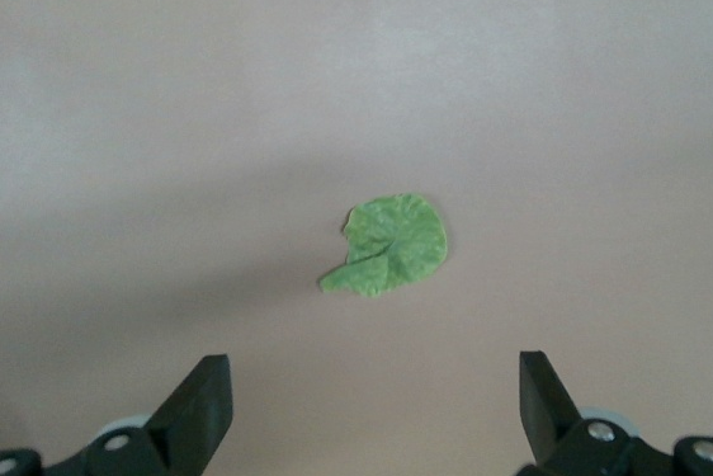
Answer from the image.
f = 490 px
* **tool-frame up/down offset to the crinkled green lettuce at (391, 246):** down 2 inches
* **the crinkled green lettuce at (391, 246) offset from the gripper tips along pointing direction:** 15 inches
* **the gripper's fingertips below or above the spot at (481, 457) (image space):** above
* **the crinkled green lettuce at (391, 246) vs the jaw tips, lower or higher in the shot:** higher
